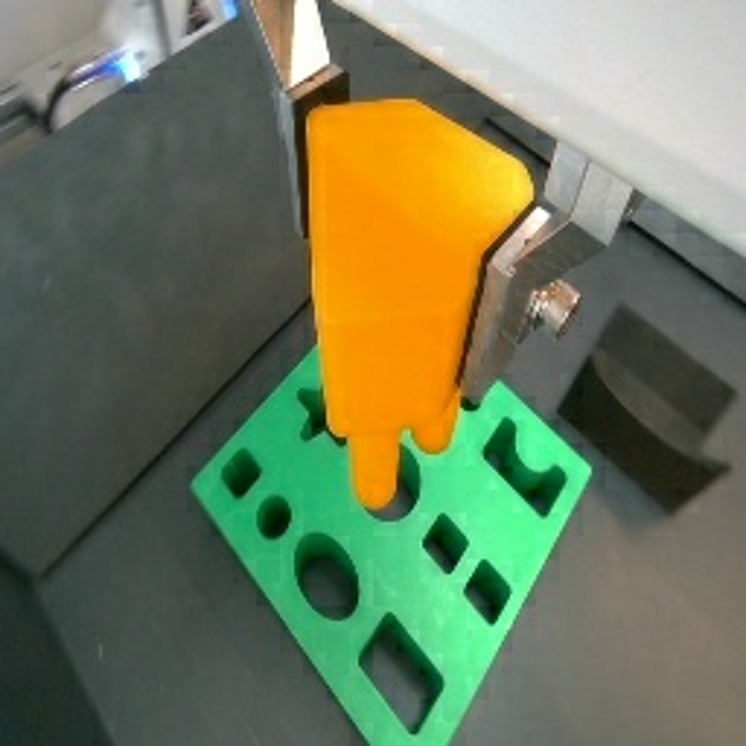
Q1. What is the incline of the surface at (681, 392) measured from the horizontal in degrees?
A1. Roughly 48 deg.

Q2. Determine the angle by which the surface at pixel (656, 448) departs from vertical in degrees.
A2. Roughly 1 deg.

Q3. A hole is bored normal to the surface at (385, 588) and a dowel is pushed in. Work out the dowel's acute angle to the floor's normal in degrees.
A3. Roughly 0 deg.

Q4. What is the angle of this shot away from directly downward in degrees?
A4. Roughly 32 deg.

